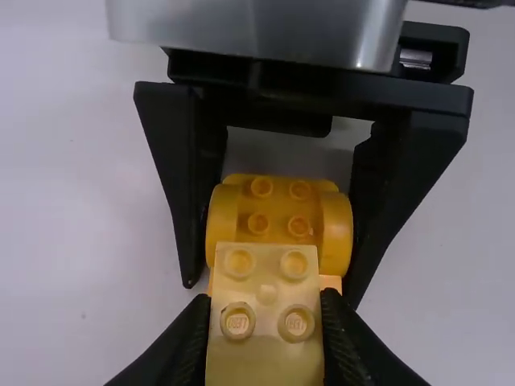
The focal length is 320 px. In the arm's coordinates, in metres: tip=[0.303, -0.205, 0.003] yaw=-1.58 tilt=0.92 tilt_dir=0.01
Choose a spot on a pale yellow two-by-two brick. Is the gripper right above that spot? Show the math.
Pale yellow two-by-two brick: at (265, 293)
Spot straight below the gripper: (266, 309)
Gap right in the image: about 0.000 m
Gap up in the image: about 0.004 m
Image right, in the arm's axes = (cos(yaw), sin(yaw)) = (cos(-1.58), sin(-1.58)) = (-0.009, -1.000)
Image up, in the arm's axes = (-sin(yaw), cos(yaw)) = (1.000, -0.009)
Move = gap right * image right + gap up * image up = 0.000 * (-0.009, -1.000) + 0.004 * (1.000, -0.009) = (0.004, 0.000) m
Goal = tip + move = (0.303, -0.205) + (0.004, 0.000) = (0.307, -0.205) m
Distance to move = sqrt(0.004^2 + 0.000^2) = 0.004 m
Lined up (within 0.02 m)? 0.004 < 0.02, so yes
